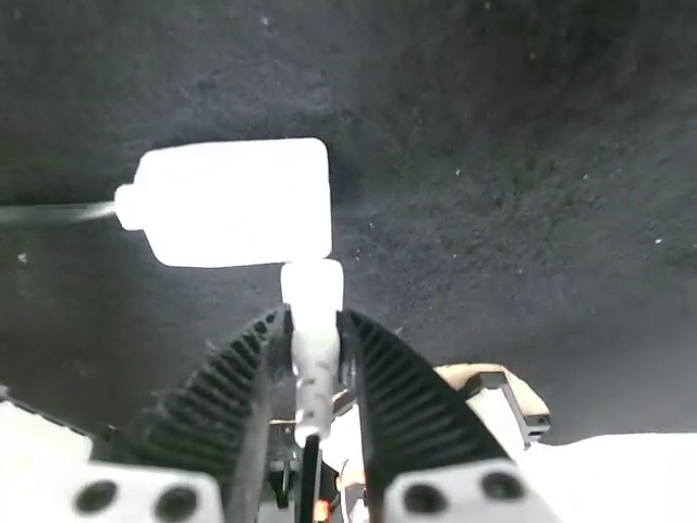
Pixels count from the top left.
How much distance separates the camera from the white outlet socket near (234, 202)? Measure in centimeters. 12.6
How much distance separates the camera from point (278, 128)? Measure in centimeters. 12.8
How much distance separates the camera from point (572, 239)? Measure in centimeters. 16.7
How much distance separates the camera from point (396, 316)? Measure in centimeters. 19.3
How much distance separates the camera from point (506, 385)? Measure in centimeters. 24.2
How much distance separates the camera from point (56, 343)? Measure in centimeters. 19.2
